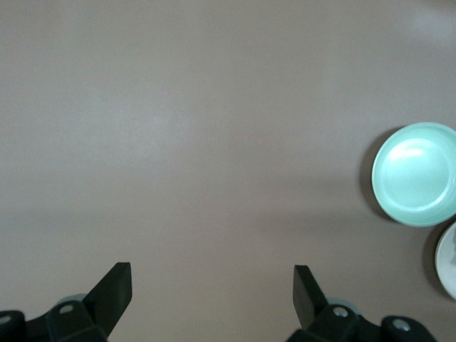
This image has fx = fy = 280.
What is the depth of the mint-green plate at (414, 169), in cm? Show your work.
Real span ~ 19.7 cm
Edges: (413, 124), (413, 225)
Apparent span = 225 - 124 = 101 px
Distance from the camera = focal length * real span / apparent span = 280 * 19.7 / 101 = 54.6 cm
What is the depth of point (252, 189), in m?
0.56
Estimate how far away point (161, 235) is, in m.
0.57
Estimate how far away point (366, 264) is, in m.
0.57
